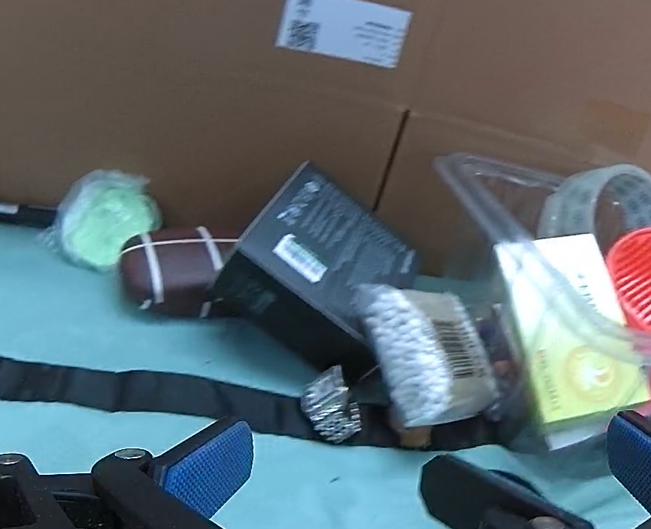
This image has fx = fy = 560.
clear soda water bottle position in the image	not in this picture
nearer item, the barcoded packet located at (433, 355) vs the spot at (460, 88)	the barcoded packet located at (433, 355)
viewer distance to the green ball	14.7 inches
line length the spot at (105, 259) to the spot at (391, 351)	8.2 inches
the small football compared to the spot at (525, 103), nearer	the small football
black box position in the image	(320, 257)
